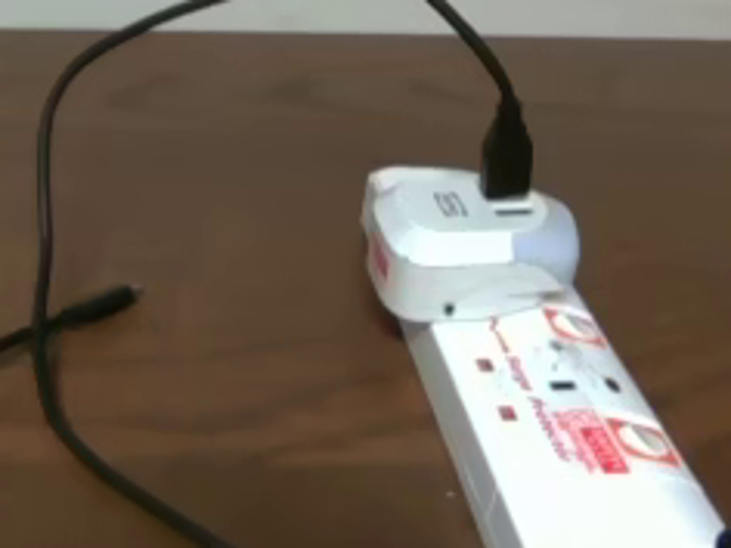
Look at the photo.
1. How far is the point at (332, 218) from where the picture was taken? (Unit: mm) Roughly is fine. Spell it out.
Four hundred fifty millimetres.
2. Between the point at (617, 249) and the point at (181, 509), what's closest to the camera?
The point at (181, 509).
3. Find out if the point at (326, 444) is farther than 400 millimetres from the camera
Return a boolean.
False
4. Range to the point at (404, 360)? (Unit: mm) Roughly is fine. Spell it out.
Three hundred seventy-eight millimetres.
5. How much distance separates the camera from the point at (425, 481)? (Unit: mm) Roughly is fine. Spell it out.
Three hundred thirty-two millimetres.
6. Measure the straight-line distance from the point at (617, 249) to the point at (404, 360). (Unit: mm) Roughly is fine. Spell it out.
One hundred thirty-one millimetres.
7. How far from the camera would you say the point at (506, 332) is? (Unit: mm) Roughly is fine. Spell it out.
Three hundred fifty-eight millimetres.
